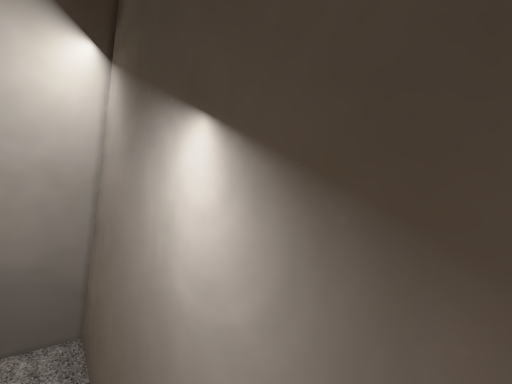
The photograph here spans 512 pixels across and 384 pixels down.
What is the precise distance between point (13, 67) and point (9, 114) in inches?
7.93

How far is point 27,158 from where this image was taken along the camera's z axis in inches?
56.34

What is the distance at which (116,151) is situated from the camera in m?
1.362

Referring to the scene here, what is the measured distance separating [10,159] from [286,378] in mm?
1559

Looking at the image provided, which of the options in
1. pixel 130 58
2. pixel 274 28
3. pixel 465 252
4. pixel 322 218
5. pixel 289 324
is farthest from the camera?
pixel 130 58

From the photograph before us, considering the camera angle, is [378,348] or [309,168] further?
[309,168]

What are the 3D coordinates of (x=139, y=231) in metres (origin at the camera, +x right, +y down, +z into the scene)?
(-0.418, 0.142, 1.086)

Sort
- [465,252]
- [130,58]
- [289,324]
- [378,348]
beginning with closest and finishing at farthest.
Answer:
[465,252], [378,348], [289,324], [130,58]

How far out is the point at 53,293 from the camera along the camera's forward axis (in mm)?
1819

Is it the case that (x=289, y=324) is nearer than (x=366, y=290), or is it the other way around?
(x=366, y=290)

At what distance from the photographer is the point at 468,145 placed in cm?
28.6

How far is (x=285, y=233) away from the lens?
484 millimetres

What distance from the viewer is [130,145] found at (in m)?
1.186

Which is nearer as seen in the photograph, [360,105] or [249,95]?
[360,105]

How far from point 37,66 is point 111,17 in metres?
0.383

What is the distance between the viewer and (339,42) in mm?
404

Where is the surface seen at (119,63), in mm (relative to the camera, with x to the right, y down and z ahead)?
(-600, -565, 1332)

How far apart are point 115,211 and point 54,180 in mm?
449

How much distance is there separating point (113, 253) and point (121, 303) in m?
0.238

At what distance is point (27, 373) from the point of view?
179.8 centimetres

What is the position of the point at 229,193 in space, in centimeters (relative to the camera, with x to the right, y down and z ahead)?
(-5.4, 0.3, 61.6)

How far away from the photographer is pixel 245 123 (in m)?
0.574

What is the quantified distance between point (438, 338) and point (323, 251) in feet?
0.530
